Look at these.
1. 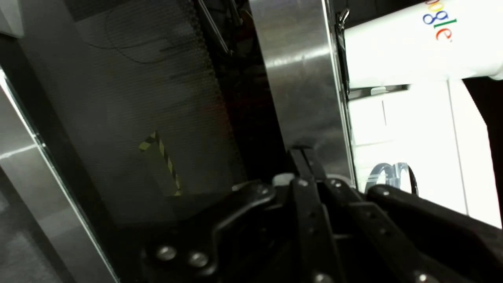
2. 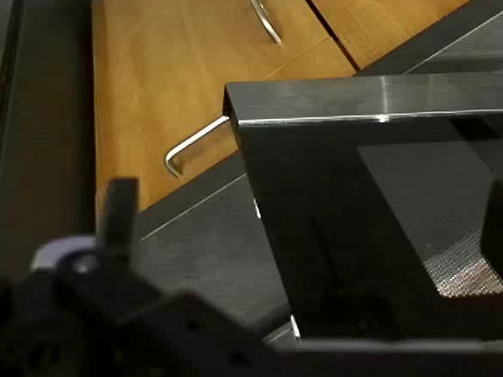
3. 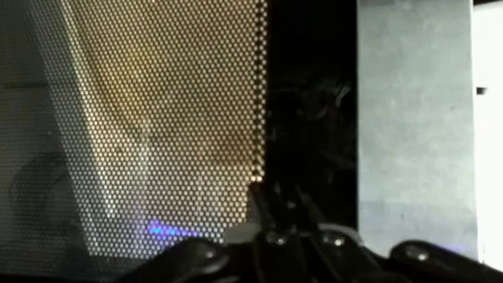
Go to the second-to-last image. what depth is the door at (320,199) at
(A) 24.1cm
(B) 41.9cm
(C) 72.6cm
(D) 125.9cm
B
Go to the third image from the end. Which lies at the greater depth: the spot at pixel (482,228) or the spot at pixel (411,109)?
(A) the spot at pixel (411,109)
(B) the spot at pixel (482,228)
A
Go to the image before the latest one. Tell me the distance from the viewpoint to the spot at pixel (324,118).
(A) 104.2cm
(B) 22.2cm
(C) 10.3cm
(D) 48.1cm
D
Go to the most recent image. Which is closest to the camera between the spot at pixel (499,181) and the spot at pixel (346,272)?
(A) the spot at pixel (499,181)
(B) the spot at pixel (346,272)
B
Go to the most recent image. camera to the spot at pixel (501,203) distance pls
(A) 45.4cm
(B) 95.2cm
A
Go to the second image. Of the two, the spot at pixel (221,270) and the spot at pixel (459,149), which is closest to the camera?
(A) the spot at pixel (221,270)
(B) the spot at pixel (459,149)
B
